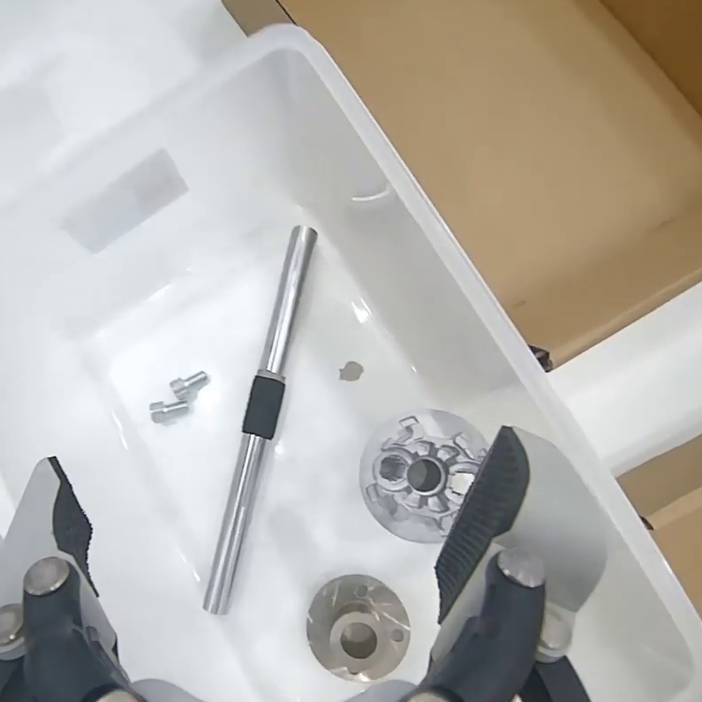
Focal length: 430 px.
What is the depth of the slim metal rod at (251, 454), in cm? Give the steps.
Real span ~ 22.8 cm
Opposite edges: (212, 613), (308, 228)
Apparent span = sqrt((308 - 212)**2 + (613 - 228)**2) = 397 px
Depth = focal length * real span / apparent span = 430 * 22.8 / 397 = 24.7 cm
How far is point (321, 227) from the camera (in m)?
0.254
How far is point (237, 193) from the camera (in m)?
0.232
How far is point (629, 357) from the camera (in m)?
0.237
